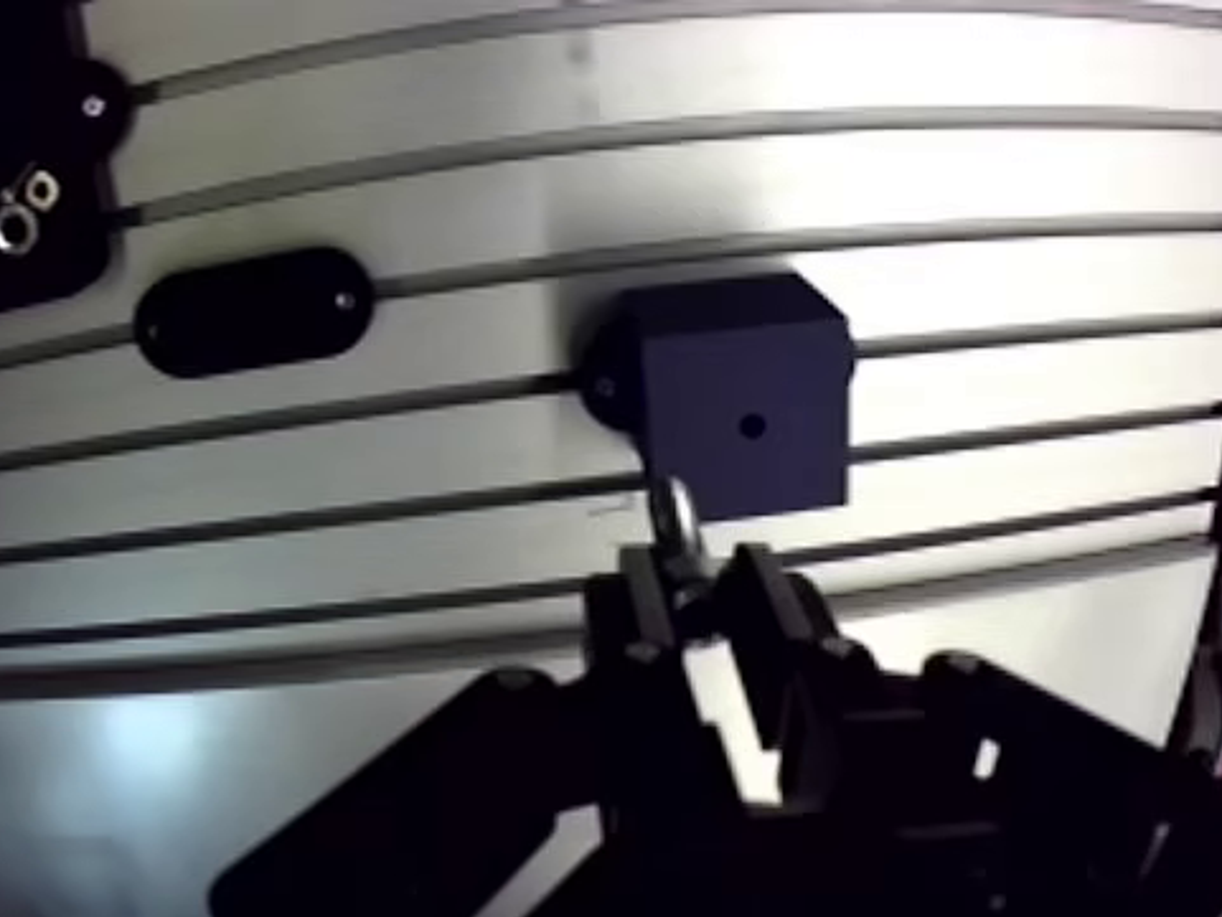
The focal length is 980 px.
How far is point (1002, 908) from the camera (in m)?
0.076
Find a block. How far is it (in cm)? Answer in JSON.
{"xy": [735, 382], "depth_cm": 33.7}
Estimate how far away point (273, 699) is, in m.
0.468
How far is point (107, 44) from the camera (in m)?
0.344
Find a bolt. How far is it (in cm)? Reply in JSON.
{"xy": [677, 516], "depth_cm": 19.5}
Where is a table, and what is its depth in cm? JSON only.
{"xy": [344, 547], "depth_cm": 44.4}
